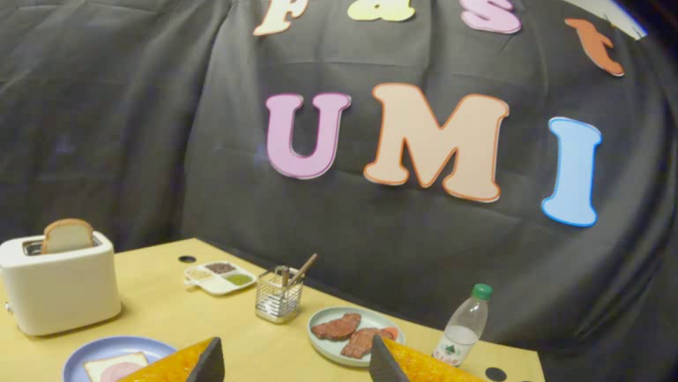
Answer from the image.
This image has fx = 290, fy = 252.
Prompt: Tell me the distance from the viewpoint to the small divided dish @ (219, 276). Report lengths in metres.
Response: 0.659

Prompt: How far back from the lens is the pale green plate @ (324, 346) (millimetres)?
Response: 474

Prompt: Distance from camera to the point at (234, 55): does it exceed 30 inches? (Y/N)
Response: Y

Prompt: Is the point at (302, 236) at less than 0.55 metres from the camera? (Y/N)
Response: N

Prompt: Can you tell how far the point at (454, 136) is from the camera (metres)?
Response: 0.678

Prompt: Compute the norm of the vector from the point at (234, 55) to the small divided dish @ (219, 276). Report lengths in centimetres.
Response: 91.7

